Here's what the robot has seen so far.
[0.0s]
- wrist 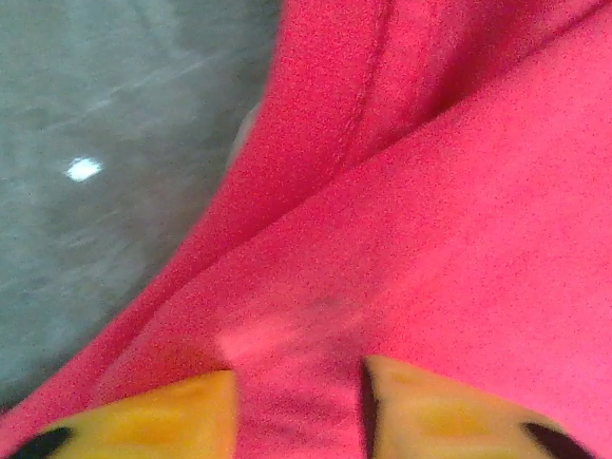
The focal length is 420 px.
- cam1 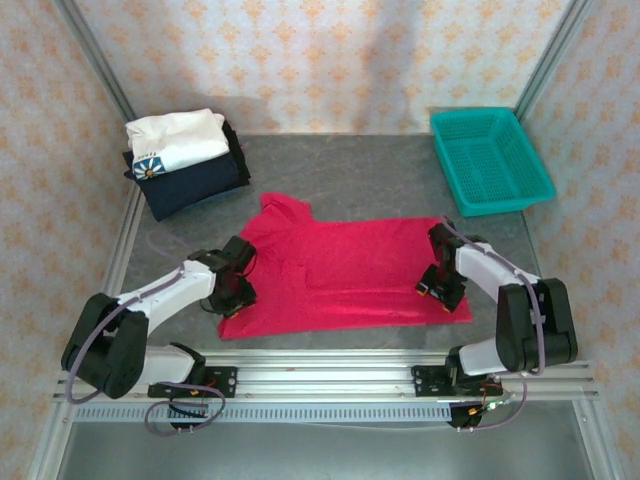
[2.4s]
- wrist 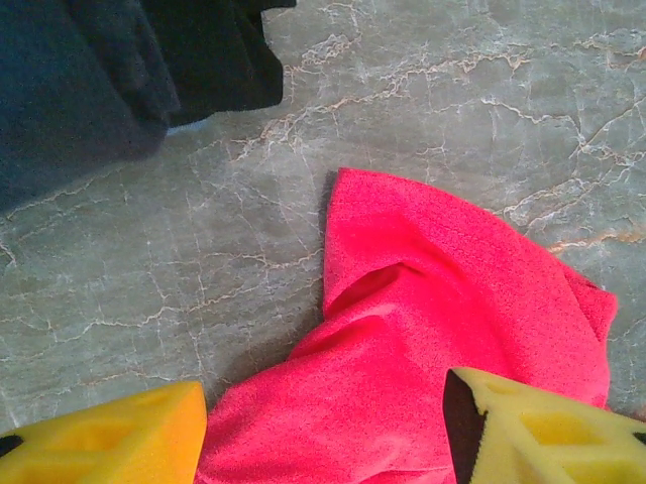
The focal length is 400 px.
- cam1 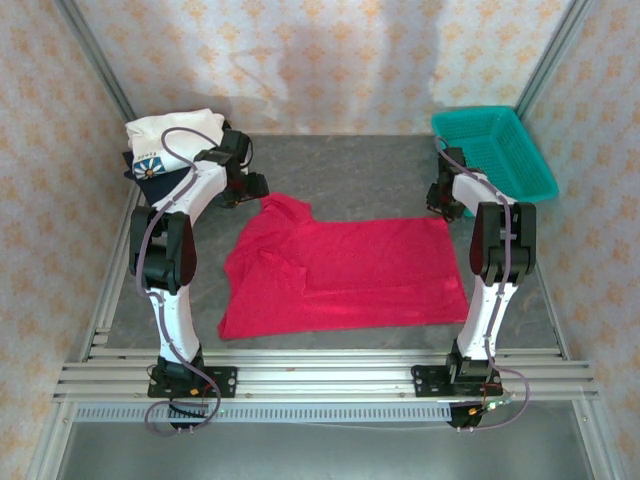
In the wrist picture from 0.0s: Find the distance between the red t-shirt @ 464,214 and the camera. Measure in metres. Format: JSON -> {"estimate_m": 0.094}
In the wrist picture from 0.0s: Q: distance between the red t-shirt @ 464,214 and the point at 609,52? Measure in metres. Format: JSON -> {"estimate_m": 0.040}
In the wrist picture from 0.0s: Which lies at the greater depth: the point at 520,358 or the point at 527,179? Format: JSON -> {"estimate": "point at 520,358"}
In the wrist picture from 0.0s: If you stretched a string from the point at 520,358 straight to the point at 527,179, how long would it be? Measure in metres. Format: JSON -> {"estimate_m": 0.053}
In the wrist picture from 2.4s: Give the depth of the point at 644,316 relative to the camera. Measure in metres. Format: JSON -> {"estimate_m": 0.206}
